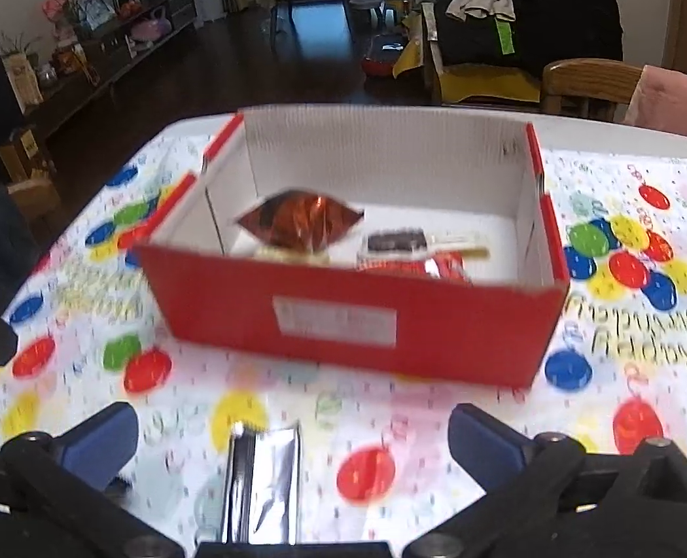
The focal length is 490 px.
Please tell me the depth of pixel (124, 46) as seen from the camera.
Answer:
296.6 cm
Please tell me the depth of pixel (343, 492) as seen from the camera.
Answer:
28.7 cm
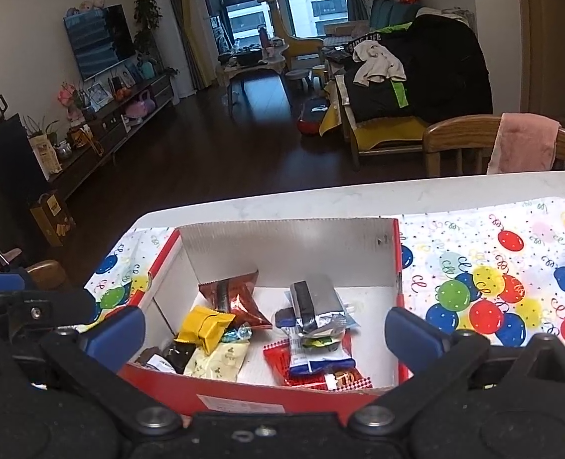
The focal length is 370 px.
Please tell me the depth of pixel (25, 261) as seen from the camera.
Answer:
200.9 cm
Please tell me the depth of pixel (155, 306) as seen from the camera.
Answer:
41.1 cm
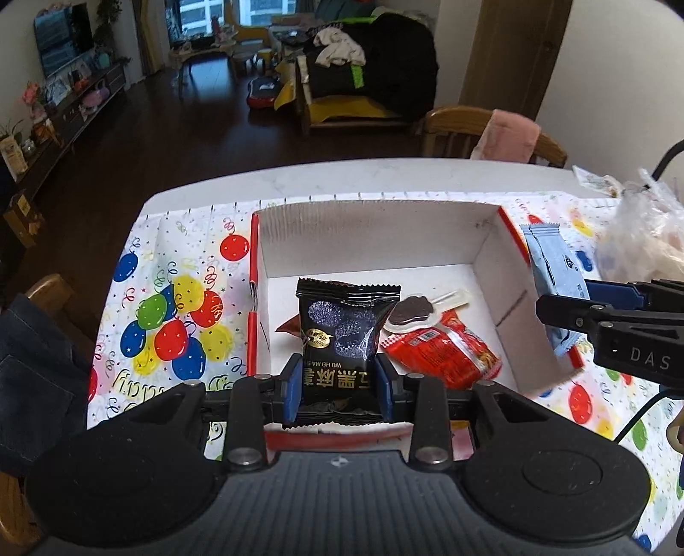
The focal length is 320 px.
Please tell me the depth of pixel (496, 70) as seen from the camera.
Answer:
172.9 cm
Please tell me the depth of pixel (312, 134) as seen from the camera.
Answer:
196.0 cm
